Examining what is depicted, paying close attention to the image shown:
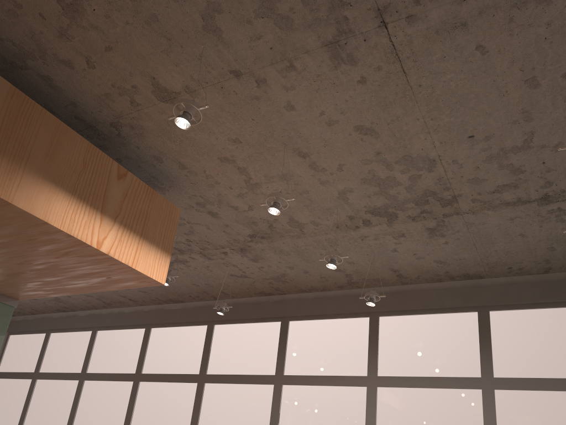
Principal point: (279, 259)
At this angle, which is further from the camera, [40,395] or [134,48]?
[40,395]

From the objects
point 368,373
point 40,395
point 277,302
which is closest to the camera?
point 368,373

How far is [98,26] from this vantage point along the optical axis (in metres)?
2.31

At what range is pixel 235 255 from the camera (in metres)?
4.64

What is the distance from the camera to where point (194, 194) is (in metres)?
3.67

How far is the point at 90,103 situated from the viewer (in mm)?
2830

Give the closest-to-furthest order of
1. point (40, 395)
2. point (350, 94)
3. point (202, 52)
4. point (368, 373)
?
point (202, 52) → point (350, 94) → point (368, 373) → point (40, 395)

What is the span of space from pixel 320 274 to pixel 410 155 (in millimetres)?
2082

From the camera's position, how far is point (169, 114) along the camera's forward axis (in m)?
2.84

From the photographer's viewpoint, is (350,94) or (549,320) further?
(549,320)

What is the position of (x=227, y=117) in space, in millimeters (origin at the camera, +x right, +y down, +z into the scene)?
(-299, -821, 2806)

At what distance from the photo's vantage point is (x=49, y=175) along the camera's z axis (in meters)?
2.57

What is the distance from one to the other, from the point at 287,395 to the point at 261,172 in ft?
8.61

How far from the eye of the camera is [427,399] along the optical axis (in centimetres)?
432

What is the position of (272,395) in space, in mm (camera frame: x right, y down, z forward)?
(-76, 1416, 5087)

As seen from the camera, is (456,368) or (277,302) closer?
(456,368)

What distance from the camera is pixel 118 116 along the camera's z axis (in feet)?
9.55

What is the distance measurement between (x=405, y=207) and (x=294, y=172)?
869mm

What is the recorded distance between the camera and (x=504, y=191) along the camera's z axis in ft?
10.4

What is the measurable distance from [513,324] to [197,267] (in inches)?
119

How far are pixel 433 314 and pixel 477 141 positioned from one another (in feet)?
7.24

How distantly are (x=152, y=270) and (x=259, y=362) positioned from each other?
2.48 m

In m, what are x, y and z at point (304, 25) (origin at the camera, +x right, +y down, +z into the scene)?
(0.11, -1.04, 2.18)
